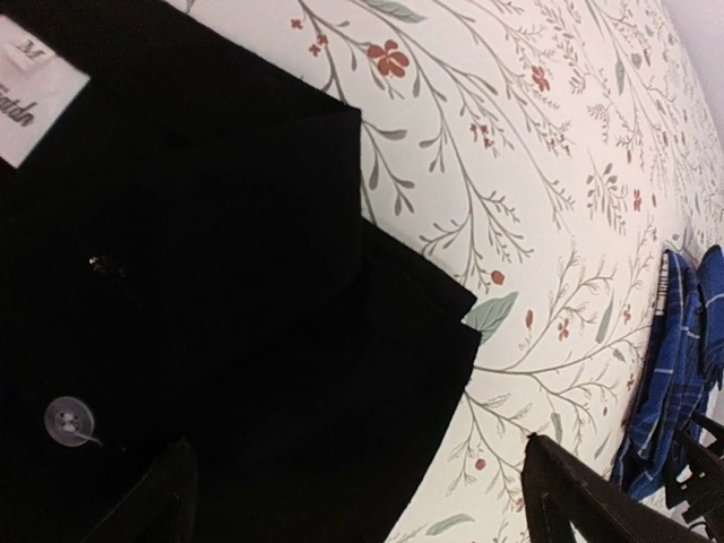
Operator: If the white button at 69,417 stays put and the plaid at 684,359 is nudged sideways toward it, is the plaid at 684,359 nudged right or left?
Robot: left
Operator: If a box is put right beside the plaid at 684,359 on its left-hand side in the picture, is it horizontally closer to the white button at 69,417 than the plaid at 684,359 is?
Robot: yes
Operator: At a constant speed, which of the white button at 69,417 or the plaid at 684,359 would the camera reach later if heading straight for it?
Robot: the plaid
